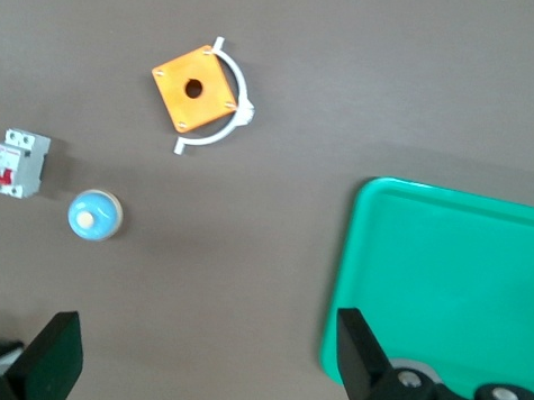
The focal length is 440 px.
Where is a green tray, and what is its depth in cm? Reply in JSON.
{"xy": [471, 285], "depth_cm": 54.2}
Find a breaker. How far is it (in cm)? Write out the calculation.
Location: (16, 162)
Opposite edges: (8, 194), (24, 131)
Size in the image = √((24 - 8)² + (194 - 131)²) = 65 px
Actual size ≈ 7.9 cm
Depth = focal length × actual size / size in the image = 440 × 7.9 / 65 = 53.5 cm
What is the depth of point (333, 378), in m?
0.534
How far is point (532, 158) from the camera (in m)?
0.530
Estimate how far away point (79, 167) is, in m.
0.567
